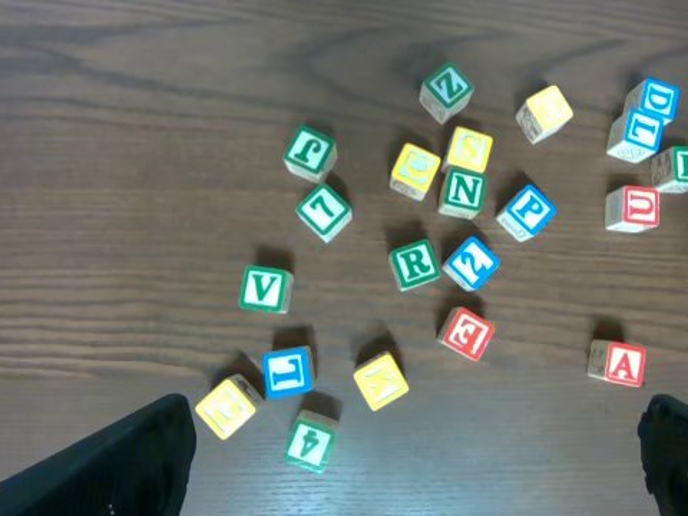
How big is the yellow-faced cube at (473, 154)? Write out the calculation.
Actual span ≈ 3.1 cm
Endpoints: (449, 147), (487, 159)
Apparent span = sqrt((487 - 449)^2 + (159 - 147)^2) = 40 px
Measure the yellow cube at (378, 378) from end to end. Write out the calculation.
Actual span ≈ 3.1 cm
Endpoints: (369, 361), (391, 400)
Apparent span = sqrt((391 - 369)^2 + (400 - 361)^2) = 45 px
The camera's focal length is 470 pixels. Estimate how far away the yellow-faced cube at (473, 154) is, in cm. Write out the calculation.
Depth = focal length * actual span / apparent span = 470 * 3.1 / 40 = 36.4 cm
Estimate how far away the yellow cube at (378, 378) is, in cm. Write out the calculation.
Depth = focal length * actual span / apparent span = 470 * 3.1 / 45 = 32.4 cm
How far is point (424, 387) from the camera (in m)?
0.362
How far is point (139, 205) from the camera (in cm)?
35.8
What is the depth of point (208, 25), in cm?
38.2
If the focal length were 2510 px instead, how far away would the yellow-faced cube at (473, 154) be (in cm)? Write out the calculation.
Depth = focal length * actual span / apparent span = 2510 * 3.1 / 40 = 194.5 cm
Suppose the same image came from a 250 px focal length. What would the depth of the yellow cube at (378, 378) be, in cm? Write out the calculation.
Depth = focal length * actual span / apparent span = 250 * 3.1 / 45 = 17.2 cm
